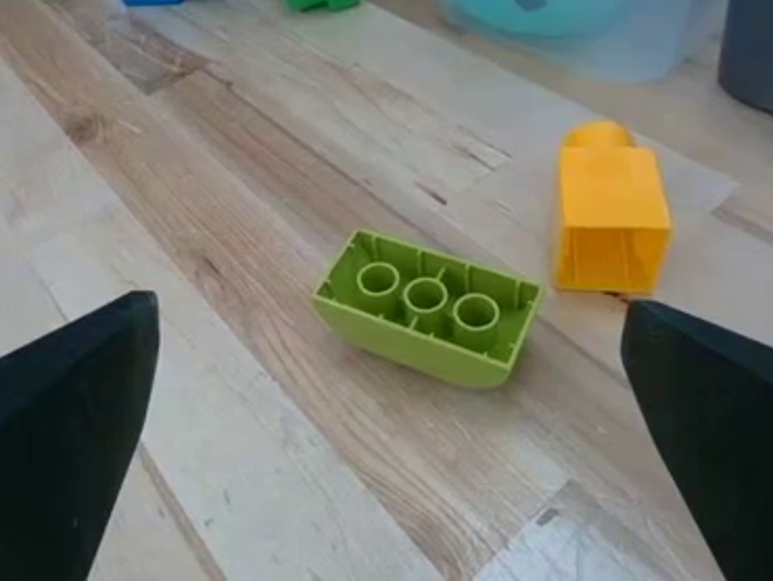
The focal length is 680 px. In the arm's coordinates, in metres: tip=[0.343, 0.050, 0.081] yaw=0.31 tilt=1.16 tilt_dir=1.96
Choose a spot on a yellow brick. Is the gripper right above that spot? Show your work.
Yellow brick: at (613, 210)
Going straight down, the gripper lands at: (439, 548)
Gap right in the picture ~ 0.064 m
Gap up in the picture ~ 0.085 m
Picture right, in the arm's axes = (cos(yaw), sin(yaw)) = (cos(0.31), sin(0.31)) = (0.952, 0.305)
Picture up, in the arm's axes = (-sin(yaw), cos(yaw)) = (-0.305, 0.952)
Move = gap right * picture right + gap up * picture up = 0.064 * (0.952, 0.305) + 0.085 * (-0.305, 0.952) = (0.035, 0.100) m
New position = tip + move = (0.343, 0.050) + (0.035, 0.100) = (0.378, 0.150) m
Length of the move = sqrt(0.035**2 + 0.100**2) = 0.106 m
Lined up (within 0.02 m)? 0.106 >= 0.02, so no
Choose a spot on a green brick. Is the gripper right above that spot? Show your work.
Green brick: at (429, 308)
Going straight down, the gripper lands at: (439, 548)
Gap right in the picture ~ 0.005 m
Gap up in the picture ~ 0.067 m
Picture right, in the arm's axes = (cos(yaw), sin(yaw)) = (cos(0.31), sin(0.31)) = (0.952, 0.305)
Picture up, in the arm's axes = (-sin(yaw), cos(yaw)) = (-0.305, 0.952)
Move = gap right * picture right + gap up * picture up = 0.005 * (0.952, 0.305) + 0.067 * (-0.305, 0.952) = (-0.016, 0.065) m
New position = tip + move = (0.343, 0.050) + (-0.016, 0.065) = (0.327, 0.115) m
Length of the move = sqrt((-0.016)**2 + 0.065**2) = 0.067 m
Lined up (within 0.02 m)? 0.067 >= 0.02, so no
